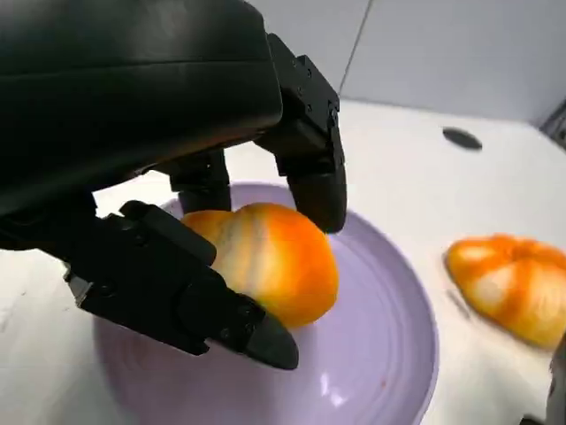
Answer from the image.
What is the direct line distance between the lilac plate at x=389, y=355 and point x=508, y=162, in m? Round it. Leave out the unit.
0.33
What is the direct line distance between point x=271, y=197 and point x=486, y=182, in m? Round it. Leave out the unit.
0.26
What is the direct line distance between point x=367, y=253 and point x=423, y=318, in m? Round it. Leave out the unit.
0.06
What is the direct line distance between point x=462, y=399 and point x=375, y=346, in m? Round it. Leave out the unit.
0.06
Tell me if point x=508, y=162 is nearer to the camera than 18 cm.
Nope.
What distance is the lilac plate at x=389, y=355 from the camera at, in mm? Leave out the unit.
208
